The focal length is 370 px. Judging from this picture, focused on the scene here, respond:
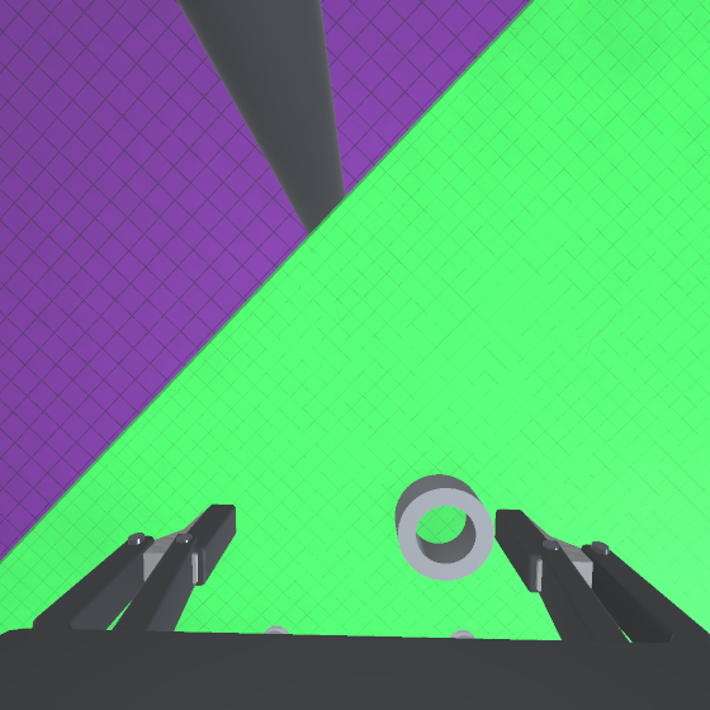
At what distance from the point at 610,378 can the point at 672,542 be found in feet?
0.338

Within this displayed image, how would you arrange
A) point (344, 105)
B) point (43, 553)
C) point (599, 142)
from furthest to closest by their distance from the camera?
point (344, 105) > point (43, 553) > point (599, 142)

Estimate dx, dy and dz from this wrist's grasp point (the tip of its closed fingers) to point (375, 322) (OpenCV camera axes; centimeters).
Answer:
(0.8, -8.2, 6.9)

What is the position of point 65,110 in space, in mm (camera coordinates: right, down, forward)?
(-666, -561, 852)

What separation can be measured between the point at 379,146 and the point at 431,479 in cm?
83.6

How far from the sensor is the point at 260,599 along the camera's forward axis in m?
0.222

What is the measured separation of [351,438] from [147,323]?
835 mm

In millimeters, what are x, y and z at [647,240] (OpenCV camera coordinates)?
(161, -63, 204)

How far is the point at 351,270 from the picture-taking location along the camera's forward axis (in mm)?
209

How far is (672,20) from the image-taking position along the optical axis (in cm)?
19.7

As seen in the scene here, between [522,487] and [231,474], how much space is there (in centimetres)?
17.0

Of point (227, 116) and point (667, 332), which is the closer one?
point (667, 332)

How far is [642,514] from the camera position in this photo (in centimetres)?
21.4

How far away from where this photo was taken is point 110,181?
0.860 meters

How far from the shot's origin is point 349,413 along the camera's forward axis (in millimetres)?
214

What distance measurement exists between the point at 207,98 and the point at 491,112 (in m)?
0.887

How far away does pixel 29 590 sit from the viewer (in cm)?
22.4

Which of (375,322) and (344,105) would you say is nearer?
(375,322)

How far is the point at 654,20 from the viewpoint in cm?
19.7

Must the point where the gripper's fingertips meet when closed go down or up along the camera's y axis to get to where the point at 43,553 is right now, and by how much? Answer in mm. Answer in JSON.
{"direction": "down", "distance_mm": 56}

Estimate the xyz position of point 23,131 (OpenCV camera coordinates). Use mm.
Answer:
(-767, -518, 857)

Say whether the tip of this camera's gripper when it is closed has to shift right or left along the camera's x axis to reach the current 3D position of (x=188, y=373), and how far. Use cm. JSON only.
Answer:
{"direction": "left", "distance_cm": 10.0}

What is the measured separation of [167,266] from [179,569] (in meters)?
0.902

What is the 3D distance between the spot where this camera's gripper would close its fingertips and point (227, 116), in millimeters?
977

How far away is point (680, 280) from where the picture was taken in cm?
20.5

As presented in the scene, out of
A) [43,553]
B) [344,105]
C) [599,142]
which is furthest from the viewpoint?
[344,105]

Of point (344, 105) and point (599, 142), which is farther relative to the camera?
point (344, 105)
